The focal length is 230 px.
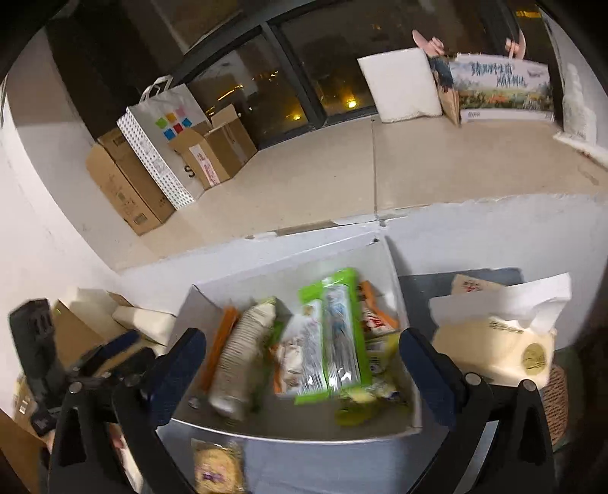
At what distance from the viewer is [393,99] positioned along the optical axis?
41.3 centimetres

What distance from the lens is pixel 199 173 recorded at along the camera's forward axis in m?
0.65

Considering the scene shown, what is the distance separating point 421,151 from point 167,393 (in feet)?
1.38

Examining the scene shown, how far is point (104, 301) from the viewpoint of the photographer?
99.6cm

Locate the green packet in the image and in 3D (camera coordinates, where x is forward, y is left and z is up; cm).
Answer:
[334, 341], at (22.4, -3.5, -7.9)

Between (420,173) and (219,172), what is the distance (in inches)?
22.26

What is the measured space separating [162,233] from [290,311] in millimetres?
510

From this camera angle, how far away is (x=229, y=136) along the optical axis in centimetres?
64.1

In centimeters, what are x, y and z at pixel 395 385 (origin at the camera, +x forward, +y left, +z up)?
(17.6, -8.5, -11.0)

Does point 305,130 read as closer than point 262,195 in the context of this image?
No

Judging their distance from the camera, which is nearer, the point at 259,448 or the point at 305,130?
the point at 259,448

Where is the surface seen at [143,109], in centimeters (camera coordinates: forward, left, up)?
(47.7, 47.8, 47.0)

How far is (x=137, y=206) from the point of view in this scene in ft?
2.10

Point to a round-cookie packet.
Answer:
[216,467]

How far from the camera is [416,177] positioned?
10.71 inches

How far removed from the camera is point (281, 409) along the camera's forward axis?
0.849 ft

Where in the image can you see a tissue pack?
[505,341]

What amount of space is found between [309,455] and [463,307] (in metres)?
0.23

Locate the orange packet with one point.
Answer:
(222, 341)

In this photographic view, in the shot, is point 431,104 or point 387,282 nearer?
point 387,282

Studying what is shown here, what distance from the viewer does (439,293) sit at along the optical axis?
0.914 ft
